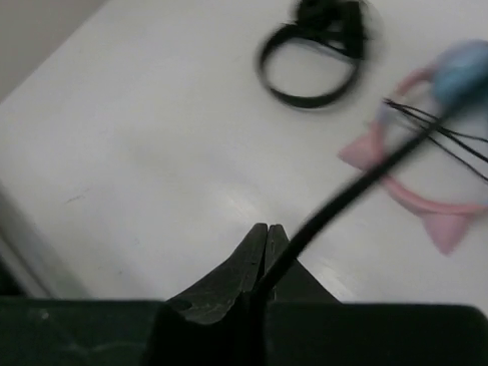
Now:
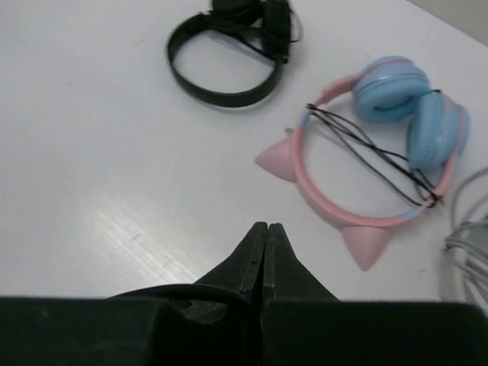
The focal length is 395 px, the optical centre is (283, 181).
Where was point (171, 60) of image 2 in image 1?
[262, 71]
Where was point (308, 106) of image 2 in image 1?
[383, 100]
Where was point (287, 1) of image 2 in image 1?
[359, 1]
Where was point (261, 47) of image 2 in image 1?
[342, 47]
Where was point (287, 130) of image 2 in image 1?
[366, 125]
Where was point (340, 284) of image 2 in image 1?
[420, 267]
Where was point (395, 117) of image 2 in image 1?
[475, 102]
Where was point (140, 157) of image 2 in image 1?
[241, 160]
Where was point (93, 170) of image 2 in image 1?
[205, 174]
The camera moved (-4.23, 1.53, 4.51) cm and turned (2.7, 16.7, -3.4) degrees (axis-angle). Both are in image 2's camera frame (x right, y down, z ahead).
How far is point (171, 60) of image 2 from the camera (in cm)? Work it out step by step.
Same point in image 1: (262, 71)
Lens distortion: small
Corrected for the turn = (262, 71) rotated by (-2.7, -16.7, 3.4) degrees = (149, 81)
Shift in x = 149 − 171 = -22 px
Pixels from centre = 149 − 283 = -134 px
Depth = (focal length × move right − pixels from centre × move ahead) ÷ shift = (395 × (-4.23) − (-134) × 4.51) ÷ (-22) = (-1670.85 − (-604.34)) ÷ (-22) = -1066.51 ÷ (-22) = 48.5 cm
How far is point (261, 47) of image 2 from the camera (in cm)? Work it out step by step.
Same point in image 1: (342, 47)
Lens distortion: small
Corrected for the turn = (342, 47) rotated by (-2.7, -16.7, 3.4) degrees = (233, 68)
Shift in x = 233 − 261 = -28 px
Pixels from centre = 233 − 283 = -50 px
Depth = (focal length × move right − pixels from centre × move ahead) ÷ shift = (395 × (-4.23) − (-50) × 4.51) ÷ (-28) = (-1670.85 − (-225.5)) ÷ (-28) = -1445.35 ÷ (-28) = 51.6 cm
